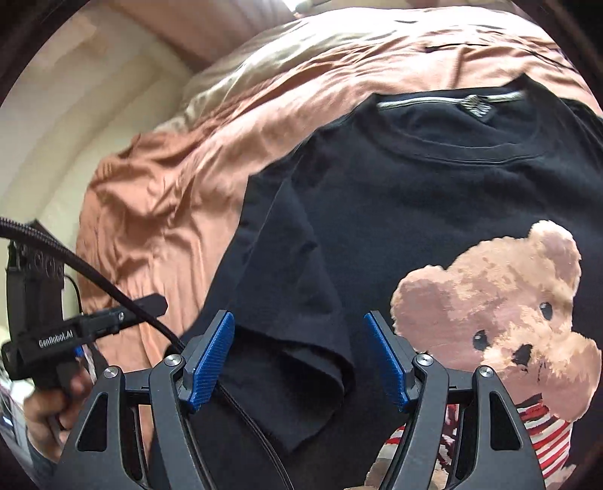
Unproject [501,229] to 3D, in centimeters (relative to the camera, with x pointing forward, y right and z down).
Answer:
(11.0, 13.0, -1.6)

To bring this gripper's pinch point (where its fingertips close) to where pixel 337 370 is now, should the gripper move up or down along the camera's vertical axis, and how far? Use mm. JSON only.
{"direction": "down", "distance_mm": 34}

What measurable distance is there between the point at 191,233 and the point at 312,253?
23.3 cm

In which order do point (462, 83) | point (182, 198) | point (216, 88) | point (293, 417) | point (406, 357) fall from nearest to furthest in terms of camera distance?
point (406, 357), point (293, 417), point (462, 83), point (182, 198), point (216, 88)

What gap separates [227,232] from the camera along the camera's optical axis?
0.920ft

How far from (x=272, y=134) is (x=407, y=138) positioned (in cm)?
18.5

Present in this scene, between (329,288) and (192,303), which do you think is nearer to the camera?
(329,288)

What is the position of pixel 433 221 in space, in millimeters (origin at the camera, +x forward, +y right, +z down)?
(144, 93, -23)

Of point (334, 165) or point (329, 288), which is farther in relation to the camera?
point (334, 165)

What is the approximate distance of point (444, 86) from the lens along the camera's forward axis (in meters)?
0.182

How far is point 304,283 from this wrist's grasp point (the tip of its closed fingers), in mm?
43

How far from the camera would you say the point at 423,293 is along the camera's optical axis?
129mm

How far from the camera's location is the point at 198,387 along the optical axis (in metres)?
0.066

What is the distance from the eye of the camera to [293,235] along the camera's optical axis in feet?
0.619

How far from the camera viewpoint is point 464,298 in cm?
11.2

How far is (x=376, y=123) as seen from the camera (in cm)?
19.9

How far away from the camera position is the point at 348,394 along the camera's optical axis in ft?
0.414

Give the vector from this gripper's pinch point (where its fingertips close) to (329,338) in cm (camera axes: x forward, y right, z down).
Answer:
(1.0, 1.7, 1.6)

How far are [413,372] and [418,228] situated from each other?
0.109 metres

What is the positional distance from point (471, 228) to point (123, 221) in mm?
603

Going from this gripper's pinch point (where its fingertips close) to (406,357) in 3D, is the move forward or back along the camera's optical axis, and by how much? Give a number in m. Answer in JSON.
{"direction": "back", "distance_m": 0.054}

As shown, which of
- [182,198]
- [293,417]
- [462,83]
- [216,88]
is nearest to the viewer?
[293,417]

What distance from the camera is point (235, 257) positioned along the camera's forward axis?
232 mm

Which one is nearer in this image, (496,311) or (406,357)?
(406,357)

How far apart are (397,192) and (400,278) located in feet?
0.222

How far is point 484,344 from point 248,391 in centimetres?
16.5

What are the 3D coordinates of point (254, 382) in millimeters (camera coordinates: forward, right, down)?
(159, -35, 98)
